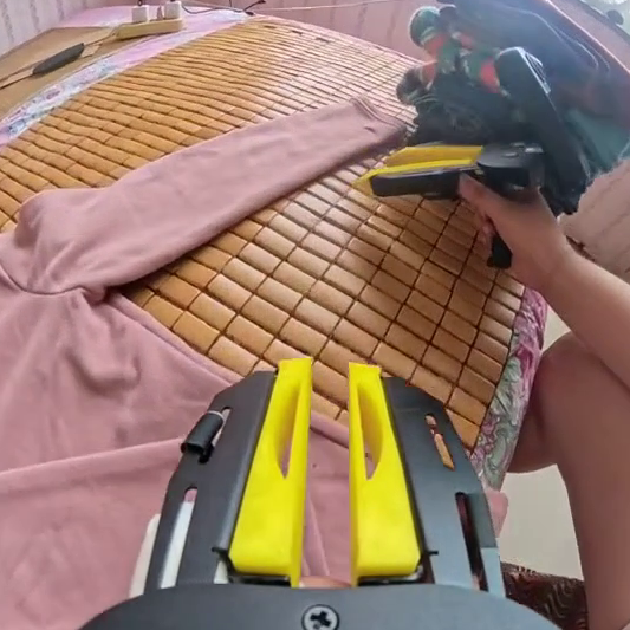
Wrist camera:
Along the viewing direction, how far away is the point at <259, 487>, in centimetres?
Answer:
7.1 centimetres
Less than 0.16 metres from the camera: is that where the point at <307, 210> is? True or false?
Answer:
False
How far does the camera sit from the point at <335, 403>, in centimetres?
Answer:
24.4 centimetres
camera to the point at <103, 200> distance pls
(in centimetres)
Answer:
30.7 centimetres
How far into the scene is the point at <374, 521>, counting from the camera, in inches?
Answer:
2.4 inches
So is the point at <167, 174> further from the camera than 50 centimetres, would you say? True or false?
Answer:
False
